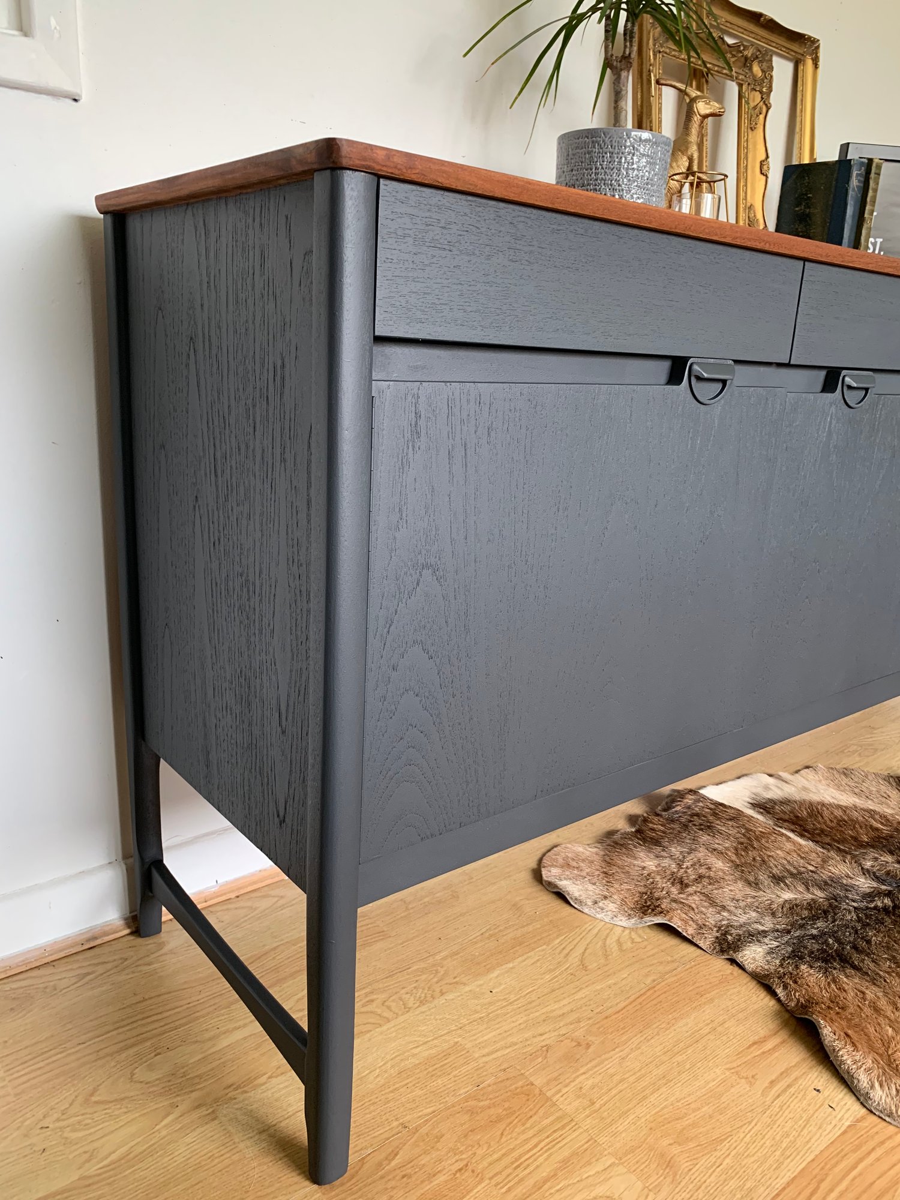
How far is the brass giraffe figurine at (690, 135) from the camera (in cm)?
147.2
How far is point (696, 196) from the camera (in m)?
1.21
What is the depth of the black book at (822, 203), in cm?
136.0
